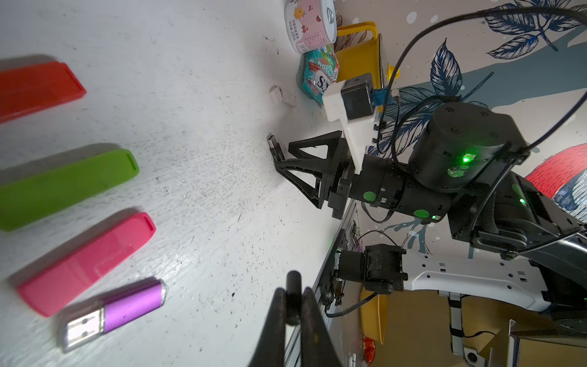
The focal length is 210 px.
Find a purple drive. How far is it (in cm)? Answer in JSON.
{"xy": [123, 307], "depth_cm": 12.0}
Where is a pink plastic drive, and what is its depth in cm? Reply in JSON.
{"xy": [60, 283], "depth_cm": 9.8}
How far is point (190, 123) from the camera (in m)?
0.172
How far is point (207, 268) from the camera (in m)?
0.181
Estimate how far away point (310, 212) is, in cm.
39.2
